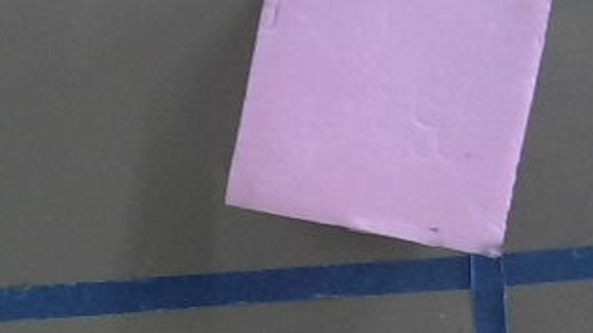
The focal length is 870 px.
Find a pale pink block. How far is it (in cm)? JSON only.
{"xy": [392, 78], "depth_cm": 19.1}
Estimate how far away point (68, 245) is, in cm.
24.9
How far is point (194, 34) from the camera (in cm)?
24.9
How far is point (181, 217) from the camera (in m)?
0.250
